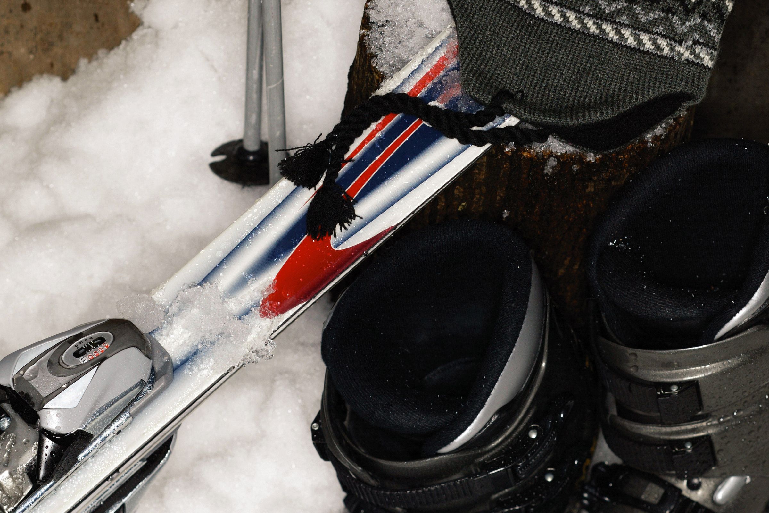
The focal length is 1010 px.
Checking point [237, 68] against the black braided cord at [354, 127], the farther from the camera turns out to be point [237, 68].
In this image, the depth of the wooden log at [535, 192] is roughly 81.4 cm.
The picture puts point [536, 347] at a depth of 78.2 cm.
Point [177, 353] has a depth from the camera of 80.8 cm.
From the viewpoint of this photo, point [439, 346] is 87.5 cm away.
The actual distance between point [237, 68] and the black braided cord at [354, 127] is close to 27.9 cm.
